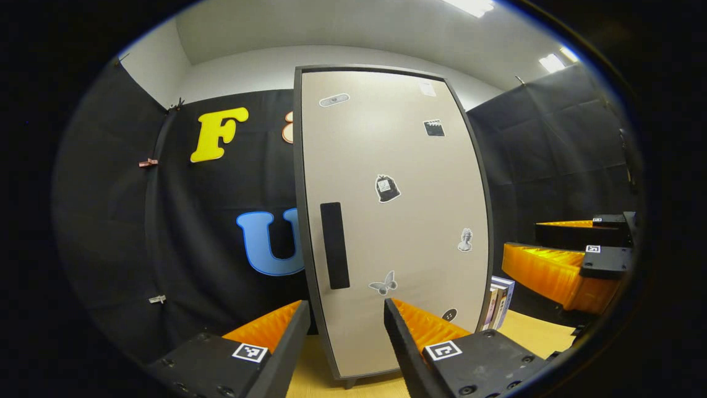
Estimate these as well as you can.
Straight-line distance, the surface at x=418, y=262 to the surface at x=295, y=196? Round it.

Best guess: 0.61 meters.

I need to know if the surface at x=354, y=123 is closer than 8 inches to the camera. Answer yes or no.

no

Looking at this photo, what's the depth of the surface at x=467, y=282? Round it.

Roughly 0.34 meters.

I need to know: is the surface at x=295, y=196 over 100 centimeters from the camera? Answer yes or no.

no

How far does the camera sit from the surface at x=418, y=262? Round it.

0.33 meters.

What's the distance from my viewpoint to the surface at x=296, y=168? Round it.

It's about 0.33 meters away.

